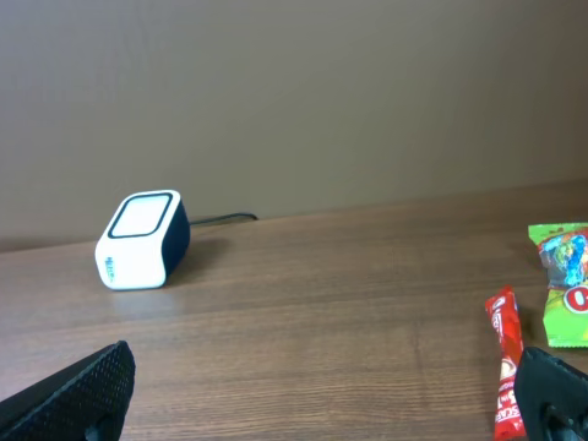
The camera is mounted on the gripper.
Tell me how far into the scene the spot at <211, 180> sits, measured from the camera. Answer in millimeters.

about 633 mm

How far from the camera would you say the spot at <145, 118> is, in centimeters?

about 59.7 cm

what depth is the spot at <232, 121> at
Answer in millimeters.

about 590 mm

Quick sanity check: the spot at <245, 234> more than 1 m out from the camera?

no

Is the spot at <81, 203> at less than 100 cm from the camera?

yes

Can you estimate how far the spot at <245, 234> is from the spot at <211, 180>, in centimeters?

about 10.2 cm

